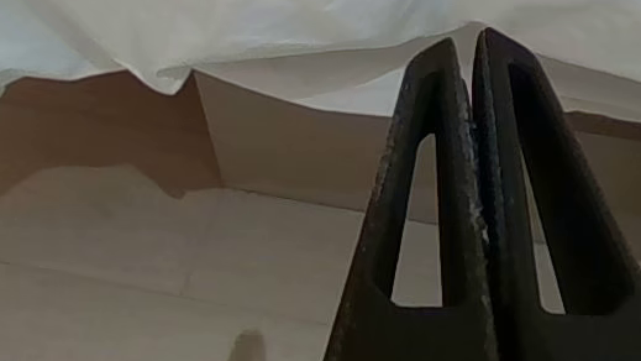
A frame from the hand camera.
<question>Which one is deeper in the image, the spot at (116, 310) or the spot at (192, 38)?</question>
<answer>The spot at (116, 310).</answer>
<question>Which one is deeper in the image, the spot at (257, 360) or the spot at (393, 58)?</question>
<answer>The spot at (257, 360).</answer>
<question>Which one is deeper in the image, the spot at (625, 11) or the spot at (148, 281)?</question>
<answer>The spot at (148, 281).</answer>
